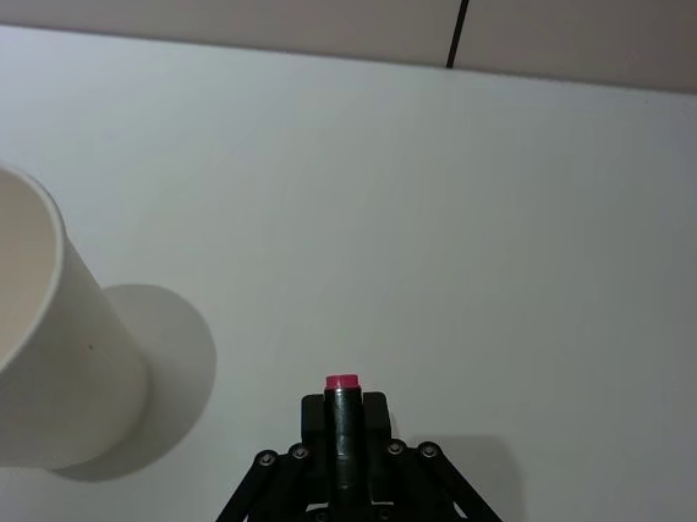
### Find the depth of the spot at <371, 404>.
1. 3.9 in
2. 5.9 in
2.

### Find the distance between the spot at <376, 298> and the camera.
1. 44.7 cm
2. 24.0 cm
2.

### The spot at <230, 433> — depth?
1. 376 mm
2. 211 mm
2.

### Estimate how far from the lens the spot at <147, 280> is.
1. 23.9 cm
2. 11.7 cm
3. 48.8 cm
1.

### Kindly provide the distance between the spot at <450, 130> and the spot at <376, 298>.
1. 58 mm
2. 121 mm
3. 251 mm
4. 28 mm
2.

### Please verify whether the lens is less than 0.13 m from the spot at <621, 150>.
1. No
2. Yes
1.

